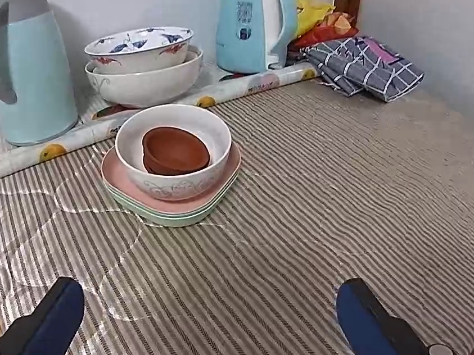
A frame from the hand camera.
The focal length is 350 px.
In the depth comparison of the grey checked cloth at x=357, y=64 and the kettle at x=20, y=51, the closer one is the kettle.
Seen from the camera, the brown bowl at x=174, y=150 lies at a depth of 14.7 in.
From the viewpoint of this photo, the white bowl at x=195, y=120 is 15.7 in away.
